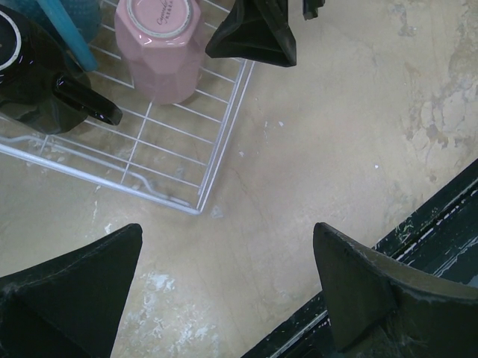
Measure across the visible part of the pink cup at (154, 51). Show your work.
Physical size ≈ 6.9 cm
Edge pixels: (121, 51), (204, 51)
Size in pixels = 204 - 121 = 83 px
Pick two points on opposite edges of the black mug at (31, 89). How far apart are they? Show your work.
Physical size ≈ 7.2 cm
Edge pixels: (5, 114), (68, 56)
Size in pixels = √((68 - 5)² + (114 - 56)²) = 86 px
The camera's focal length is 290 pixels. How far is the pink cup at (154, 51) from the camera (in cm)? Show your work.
Distance from the camera = focal length × physical size / size in pixels = 290 × 6.9 / 83 = 24.1 cm
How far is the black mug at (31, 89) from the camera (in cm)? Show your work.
Distance from the camera = focal length × physical size / size in pixels = 290 × 7.2 / 86 = 24.3 cm
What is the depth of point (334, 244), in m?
0.115
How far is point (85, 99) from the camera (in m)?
0.247
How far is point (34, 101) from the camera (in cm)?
22.2
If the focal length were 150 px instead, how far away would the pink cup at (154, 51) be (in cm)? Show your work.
Distance from the camera = focal length × physical size / size in pixels = 150 × 6.9 / 83 = 12.5 cm
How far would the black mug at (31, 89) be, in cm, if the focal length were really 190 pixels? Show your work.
Distance from the camera = focal length × physical size / size in pixels = 190 × 7.2 / 86 = 15.9 cm
